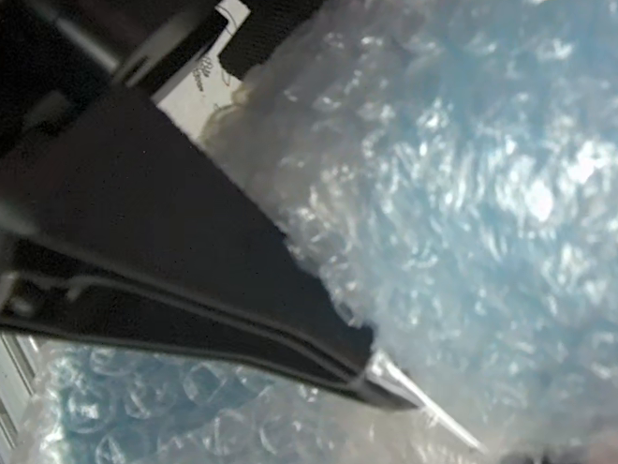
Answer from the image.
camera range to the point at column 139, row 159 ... 9.5 centimeters
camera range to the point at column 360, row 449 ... 14.3 centimeters
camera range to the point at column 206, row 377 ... 14.9 centimeters
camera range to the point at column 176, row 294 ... 10.2 centimeters
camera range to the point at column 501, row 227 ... 6.9 centimeters
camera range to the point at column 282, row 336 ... 10.9 centimeters
